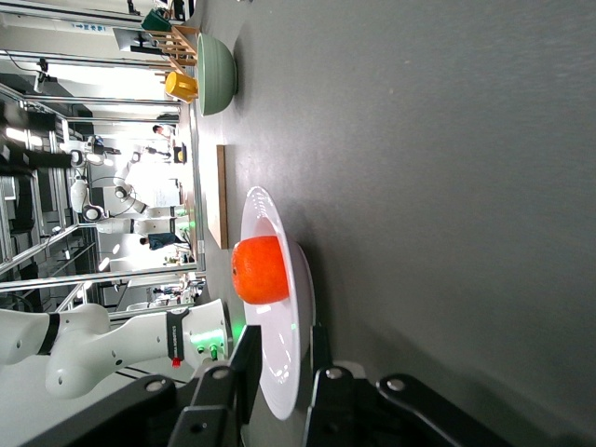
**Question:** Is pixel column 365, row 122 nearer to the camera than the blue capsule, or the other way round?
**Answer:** I can't see the blue capsule here.

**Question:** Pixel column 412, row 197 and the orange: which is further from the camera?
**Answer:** The orange

